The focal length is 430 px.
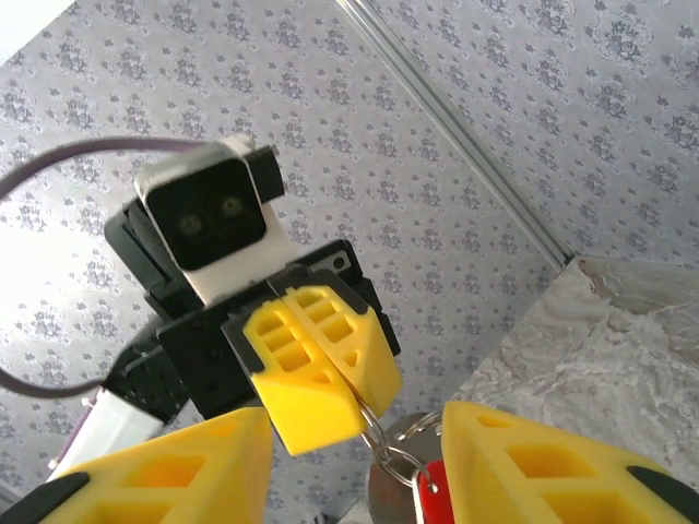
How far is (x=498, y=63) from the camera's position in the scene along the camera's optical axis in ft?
2.049

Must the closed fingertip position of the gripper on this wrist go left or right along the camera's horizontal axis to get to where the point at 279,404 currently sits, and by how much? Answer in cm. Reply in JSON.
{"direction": "left", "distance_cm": 2.5}

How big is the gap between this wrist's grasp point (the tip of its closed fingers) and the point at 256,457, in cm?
2.2

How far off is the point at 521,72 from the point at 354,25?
33.1 cm

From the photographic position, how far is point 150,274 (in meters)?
0.267

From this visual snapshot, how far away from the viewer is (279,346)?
15.9 cm

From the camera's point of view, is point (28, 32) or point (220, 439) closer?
point (220, 439)

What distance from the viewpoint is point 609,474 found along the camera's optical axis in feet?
0.200

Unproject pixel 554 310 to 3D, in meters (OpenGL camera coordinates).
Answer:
(0.375, -0.089, -0.782)

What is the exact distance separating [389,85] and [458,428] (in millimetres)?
805

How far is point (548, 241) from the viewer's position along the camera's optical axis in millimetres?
884

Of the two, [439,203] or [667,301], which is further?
[439,203]

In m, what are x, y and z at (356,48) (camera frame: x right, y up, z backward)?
(0.010, 0.391, -0.776)

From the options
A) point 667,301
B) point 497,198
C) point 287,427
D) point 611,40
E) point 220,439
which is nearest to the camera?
point 220,439

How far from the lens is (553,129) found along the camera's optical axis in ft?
2.121

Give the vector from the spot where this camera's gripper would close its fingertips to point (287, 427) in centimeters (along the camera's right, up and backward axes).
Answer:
(-2.3, -2.1, -5.1)

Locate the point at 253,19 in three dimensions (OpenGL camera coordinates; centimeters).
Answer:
(-16.7, 42.0, -73.0)

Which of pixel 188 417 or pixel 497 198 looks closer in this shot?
pixel 188 417

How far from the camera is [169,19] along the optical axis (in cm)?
69.9

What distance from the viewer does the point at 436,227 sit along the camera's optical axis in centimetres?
84.7

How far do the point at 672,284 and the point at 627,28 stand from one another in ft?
1.277

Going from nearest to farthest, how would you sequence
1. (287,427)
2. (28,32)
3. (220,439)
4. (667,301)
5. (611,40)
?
(220,439)
(287,427)
(611,40)
(667,301)
(28,32)

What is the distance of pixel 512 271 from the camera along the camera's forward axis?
0.897m

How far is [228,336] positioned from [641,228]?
2.365 feet

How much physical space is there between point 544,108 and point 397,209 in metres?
0.306

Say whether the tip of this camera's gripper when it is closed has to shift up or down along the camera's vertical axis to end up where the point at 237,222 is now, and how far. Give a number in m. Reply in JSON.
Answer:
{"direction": "up", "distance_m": 0.053}

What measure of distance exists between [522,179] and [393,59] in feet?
1.091
